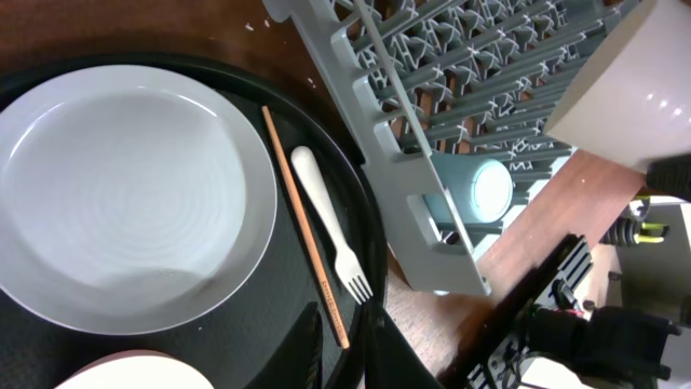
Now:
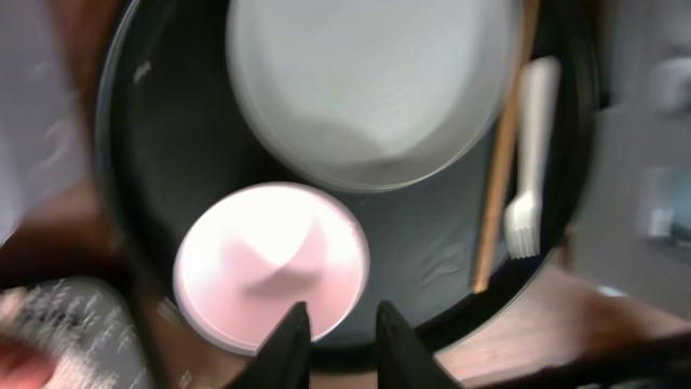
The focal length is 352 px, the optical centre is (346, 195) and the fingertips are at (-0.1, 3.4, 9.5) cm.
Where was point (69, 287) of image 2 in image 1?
out of view
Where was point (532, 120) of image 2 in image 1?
[314, 195]
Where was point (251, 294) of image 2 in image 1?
out of view
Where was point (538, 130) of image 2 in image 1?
[323, 199]
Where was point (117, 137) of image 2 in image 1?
out of view
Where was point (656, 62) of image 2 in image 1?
[371, 127]
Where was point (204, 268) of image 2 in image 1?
out of view
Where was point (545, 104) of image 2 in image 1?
[316, 178]
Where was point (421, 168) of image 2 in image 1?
[240, 272]
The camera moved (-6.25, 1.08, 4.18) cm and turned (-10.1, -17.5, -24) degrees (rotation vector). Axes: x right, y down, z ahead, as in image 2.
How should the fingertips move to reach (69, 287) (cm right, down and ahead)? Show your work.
Same point in image 1: out of view, so can't triangulate
Estimated depth ≈ 25.2 cm
Right of the camera ≈ -20.1 cm
Down from the camera ≈ 6.7 cm
From the fingertips = (right, down, depth) − fingertips = (-20.1, 6.7, 25.2) − (-0.1, 3.4, 9.5) = (-20.0, 3.3, 15.7) cm
Between the fingers? no
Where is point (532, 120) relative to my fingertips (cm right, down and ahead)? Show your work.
Same point in image 1: (314, 195)
Lens distortion: small
With the camera's turn undone = (314, 195) rotated by (10.1, 17.5, 24) degrees = (436, 142)
Shift in x = 436 − 532 = -96 px
Pixels from centre = 436 − 346 = 90 px
Depth = (focal length × move right − pixels from centre × move ahead) / shift = (352 × (-6.25) − 90 × 4.18) / (-96) = (-2200 − 376.2) / (-96) = -2576.2 / (-96) = 26.8 cm
Right of the camera ≈ 14.3 cm
Down from the camera ≈ -5.8 cm
From the fingertips = (right, down, depth) − fingertips = (14.3, -5.8, 26.8) − (-0.1, 3.4, 9.5) = (14.4, -9.2, 17.3) cm
Between the fingers? no
